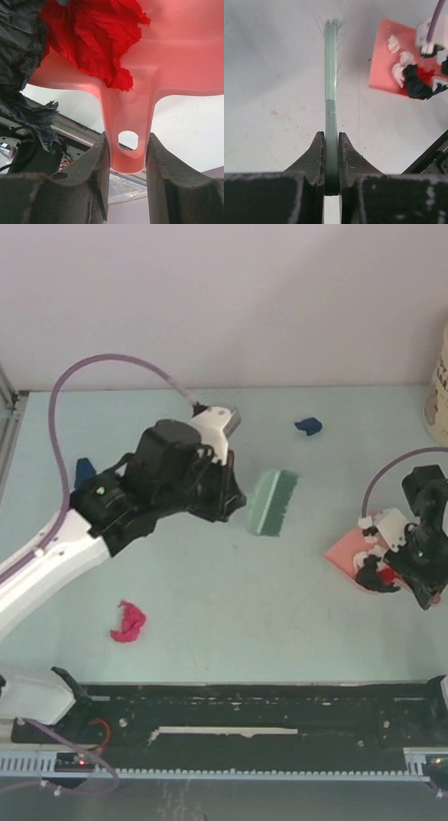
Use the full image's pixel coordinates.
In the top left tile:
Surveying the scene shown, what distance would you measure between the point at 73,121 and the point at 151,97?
185 millimetres

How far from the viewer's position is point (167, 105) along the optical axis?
0.23 metres

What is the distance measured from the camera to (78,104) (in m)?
0.24

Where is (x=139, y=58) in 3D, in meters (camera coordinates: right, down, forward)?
(0.014, -0.028, 0.103)

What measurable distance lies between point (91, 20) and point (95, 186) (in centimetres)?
6.6

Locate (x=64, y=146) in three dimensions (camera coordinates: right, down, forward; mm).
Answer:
(-70, 51, 308)

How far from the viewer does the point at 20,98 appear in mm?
89

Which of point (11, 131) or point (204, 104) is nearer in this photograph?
point (204, 104)

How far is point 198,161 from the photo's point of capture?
33.1 centimetres

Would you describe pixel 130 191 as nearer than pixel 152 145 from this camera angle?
No

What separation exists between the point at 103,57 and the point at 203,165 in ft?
1.08

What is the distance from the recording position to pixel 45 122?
0.09m

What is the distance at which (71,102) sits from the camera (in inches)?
9.51

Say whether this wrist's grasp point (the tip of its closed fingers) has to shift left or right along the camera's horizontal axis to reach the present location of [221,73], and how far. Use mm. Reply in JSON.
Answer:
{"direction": "right", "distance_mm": 44}

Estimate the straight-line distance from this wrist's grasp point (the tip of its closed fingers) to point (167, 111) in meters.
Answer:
0.10

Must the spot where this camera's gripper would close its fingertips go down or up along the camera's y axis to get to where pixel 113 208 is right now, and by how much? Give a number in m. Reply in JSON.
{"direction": "down", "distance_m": 0.262}

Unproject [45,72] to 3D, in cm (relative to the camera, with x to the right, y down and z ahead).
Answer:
(-3.0, -1.8, 9.4)

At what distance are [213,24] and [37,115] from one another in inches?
3.92

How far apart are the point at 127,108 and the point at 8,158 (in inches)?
13.12

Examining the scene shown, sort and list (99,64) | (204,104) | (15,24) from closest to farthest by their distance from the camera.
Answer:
(15,24) → (99,64) → (204,104)

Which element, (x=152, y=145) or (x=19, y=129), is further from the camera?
(x=19, y=129)

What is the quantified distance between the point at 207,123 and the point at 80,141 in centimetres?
18.3

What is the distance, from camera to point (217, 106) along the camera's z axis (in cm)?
21.9

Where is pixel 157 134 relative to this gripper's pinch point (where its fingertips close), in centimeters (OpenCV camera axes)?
(5.1, 1.5, 12.9)

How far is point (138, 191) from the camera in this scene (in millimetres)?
473

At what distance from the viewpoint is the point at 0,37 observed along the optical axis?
0.07 m

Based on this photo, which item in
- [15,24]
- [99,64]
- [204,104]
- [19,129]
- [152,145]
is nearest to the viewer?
[15,24]
